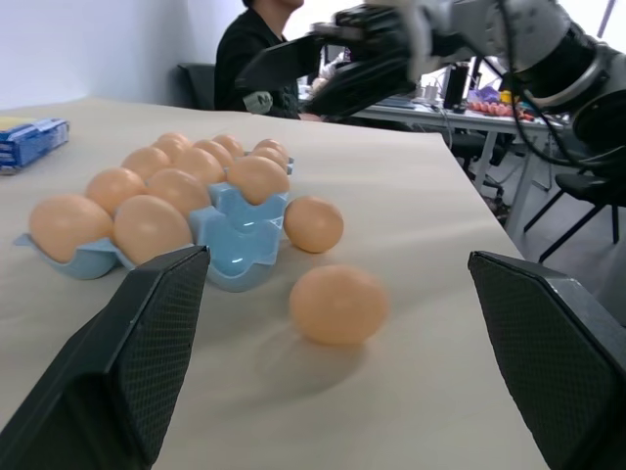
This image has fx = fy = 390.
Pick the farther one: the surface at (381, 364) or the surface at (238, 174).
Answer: The surface at (238, 174).
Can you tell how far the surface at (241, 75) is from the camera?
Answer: 12.0 inches.
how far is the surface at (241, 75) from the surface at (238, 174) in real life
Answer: 3.2 inches.
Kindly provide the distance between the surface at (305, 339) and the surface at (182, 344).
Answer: 4.7 inches.
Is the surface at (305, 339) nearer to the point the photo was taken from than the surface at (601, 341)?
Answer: No.
